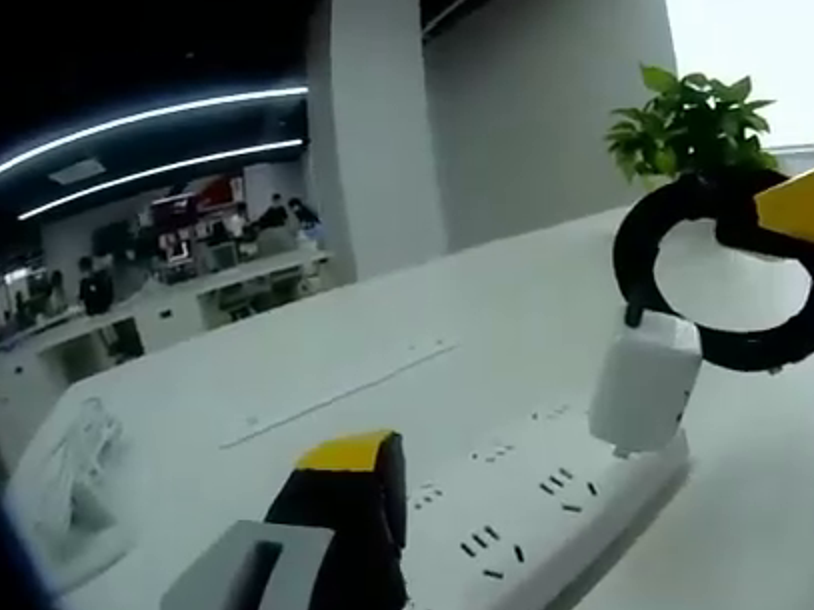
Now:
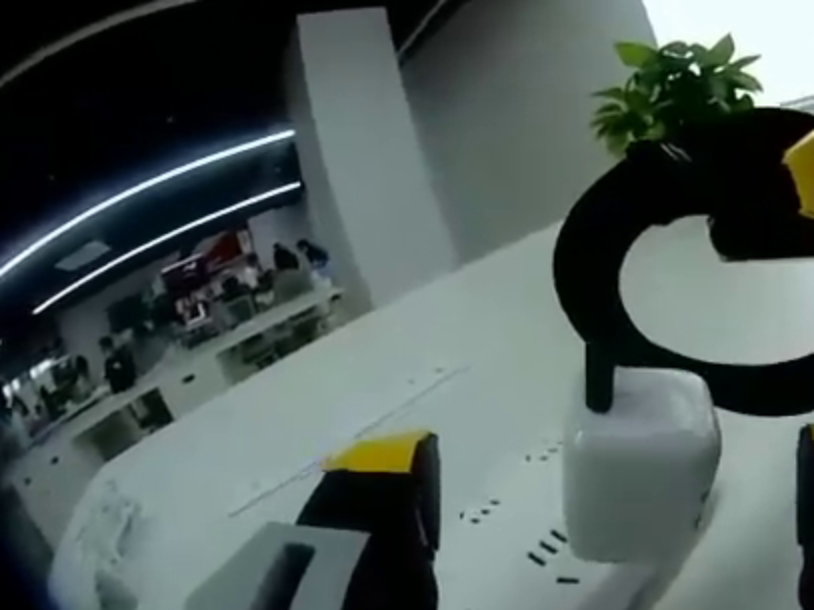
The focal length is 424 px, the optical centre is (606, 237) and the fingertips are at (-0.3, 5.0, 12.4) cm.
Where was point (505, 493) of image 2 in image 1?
[516, 440]
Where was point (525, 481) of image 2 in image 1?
[533, 433]
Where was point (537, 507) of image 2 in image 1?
[547, 450]
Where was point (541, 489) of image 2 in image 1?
[550, 437]
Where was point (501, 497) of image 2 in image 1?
[513, 443]
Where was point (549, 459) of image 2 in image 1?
[556, 416]
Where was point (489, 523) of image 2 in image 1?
[502, 462]
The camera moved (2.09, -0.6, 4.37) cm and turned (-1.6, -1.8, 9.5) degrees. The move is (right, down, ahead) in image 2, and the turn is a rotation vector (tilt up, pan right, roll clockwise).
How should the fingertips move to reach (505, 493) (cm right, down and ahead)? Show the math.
Match in image 1: (516, 440)
Lens distortion: too large to triangulate
Depth ≈ 15.2 cm
Right of the camera ≈ -4.3 cm
Down from the camera ≈ 10.8 cm
Offset = (right, down, depth) - fingertips = (-4.3, 10.8, 15.2) - (-0.3, 5.0, 12.4) = (-4.0, 5.8, 2.8) cm
Between the fingers? no
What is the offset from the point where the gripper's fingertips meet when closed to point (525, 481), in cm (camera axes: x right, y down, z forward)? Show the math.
Match in image 1: (533, 433)
Lens distortion: too large to triangulate
Depth ≈ 15.7 cm
Right of the camera ≈ -3.5 cm
Down from the camera ≈ 10.4 cm
Offset = (right, down, depth) - fingertips = (-3.5, 10.4, 15.7) - (-0.3, 5.0, 12.4) = (-3.2, 5.4, 3.3) cm
Between the fingers? no
